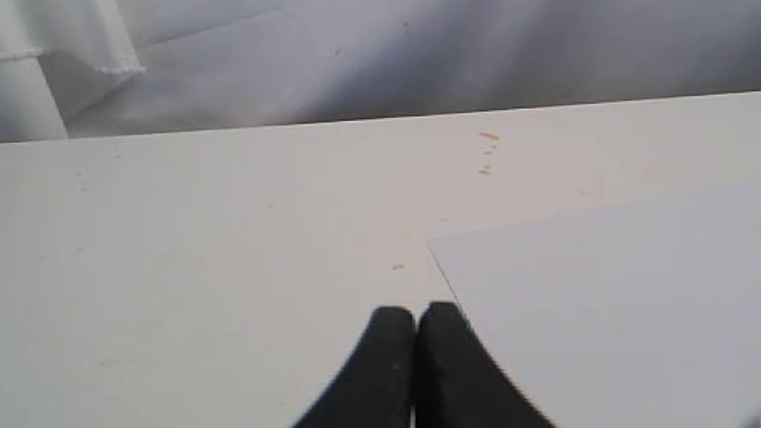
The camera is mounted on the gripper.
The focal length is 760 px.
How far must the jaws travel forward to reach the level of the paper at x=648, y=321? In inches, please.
11.1 inches from the fingertips.
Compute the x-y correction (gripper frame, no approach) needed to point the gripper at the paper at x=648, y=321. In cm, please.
Move 13.5 centimeters right and 15.5 centimeters down.
